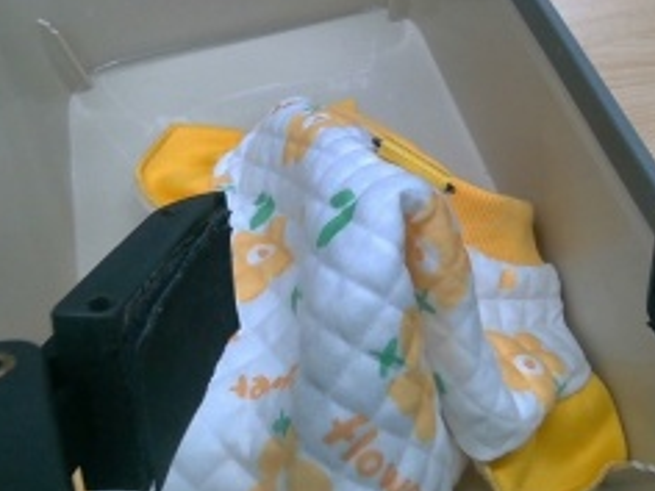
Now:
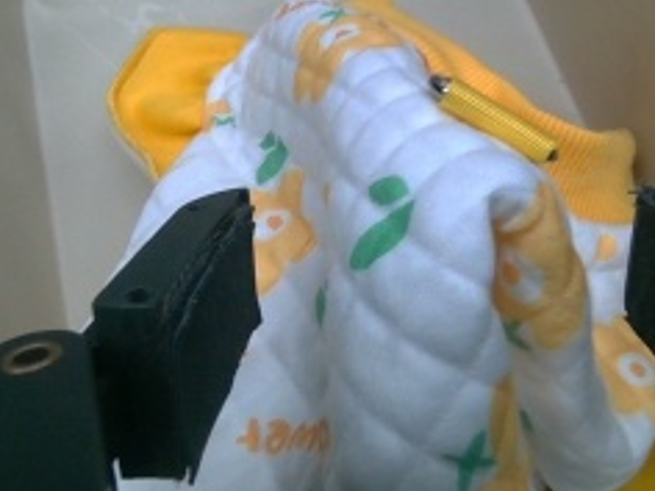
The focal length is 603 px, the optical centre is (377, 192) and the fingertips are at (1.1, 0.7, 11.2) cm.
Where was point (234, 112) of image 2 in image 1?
[234, 182]
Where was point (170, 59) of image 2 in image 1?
[185, 147]
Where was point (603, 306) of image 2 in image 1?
[507, 323]
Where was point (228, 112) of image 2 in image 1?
[230, 182]
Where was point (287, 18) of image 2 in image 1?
[279, 112]
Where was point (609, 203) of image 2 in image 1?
[512, 248]
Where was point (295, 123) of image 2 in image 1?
[282, 182]
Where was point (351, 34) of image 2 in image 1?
[324, 119]
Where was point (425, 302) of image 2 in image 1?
[361, 256]
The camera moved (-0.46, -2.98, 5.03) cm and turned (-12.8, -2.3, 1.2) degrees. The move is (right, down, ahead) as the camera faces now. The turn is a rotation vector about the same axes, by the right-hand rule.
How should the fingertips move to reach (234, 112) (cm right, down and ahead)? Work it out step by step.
In image 1: (234, 182)
Lens distortion: small
With the camera's turn undone = (234, 182) rotated by (12.8, 2.3, -1.2) degrees = (254, 48)
Parallax in y = 48 - 112 = -64 px
Pixels from centre = 48 - 192 = -144 px
Depth = (focal length · move down - pixels from centre · move ahead) / parallax = (603 · (-2.98) - (-144) · 5.03) / (-64) = (-1796.94 - (-724.32)) / (-64) = -1072.62 / (-64) = 16.8 cm
Right of the camera = (x - centre x) · depth / focal length = (234 - 377) · 16.8 / 603 = -4.0 cm
Down from the camera = (y - centre y) · depth / focal length = (112 - 192) · 16.8 / 603 = -2.2 cm
Offset = (right, down, depth) - fingertips = (-4.0, -2.2, 16.8) - (1.1, 0.7, 11.2) = (-5.1, -2.9, 5.6) cm
Would closing now pinch that exact spot? no
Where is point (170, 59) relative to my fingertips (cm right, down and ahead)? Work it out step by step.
In image 1: (185, 147)
Lens distortion: small
With the camera's turn undone = (185, 147) rotated by (12.8, 2.3, -1.2) degrees = (202, 12)
Parallax in y = 12 - 59 = -47 px
Pixels from centre = 12 - 192 = -180 px
Depth = (focal length · move down - pixels from centre · move ahead) / parallax = (603 · (-2.98) - (-180) · 5.03) / (-47) = (-1796.94 - (-905.4)) / (-47) = -891.54 / (-47) = 19.0 cm
Right of the camera = (x - centre x) · depth / focal length = (170 - 377) · 19.0 / 603 = -6.5 cm
Down from the camera = (y - centre y) · depth / focal length = (59 - 192) · 19.0 / 603 = -4.2 cm
Offset = (right, down, depth) - fingertips = (-6.5, -4.2, 19.0) - (1.1, 0.7, 11.2) = (-7.6, -4.9, 7.8) cm
Would closing now pinch that exact spot? no
